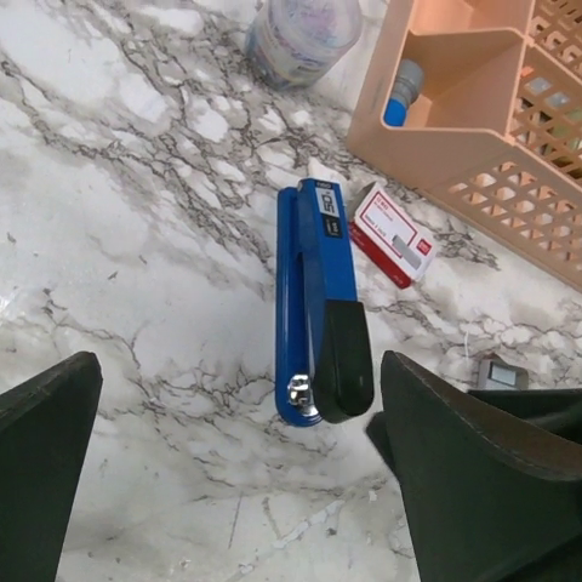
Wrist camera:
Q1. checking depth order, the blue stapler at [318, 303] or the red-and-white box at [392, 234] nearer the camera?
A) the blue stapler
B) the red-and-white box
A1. A

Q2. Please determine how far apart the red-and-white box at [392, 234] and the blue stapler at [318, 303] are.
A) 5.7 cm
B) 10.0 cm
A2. B

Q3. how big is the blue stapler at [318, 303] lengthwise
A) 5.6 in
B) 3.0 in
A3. A

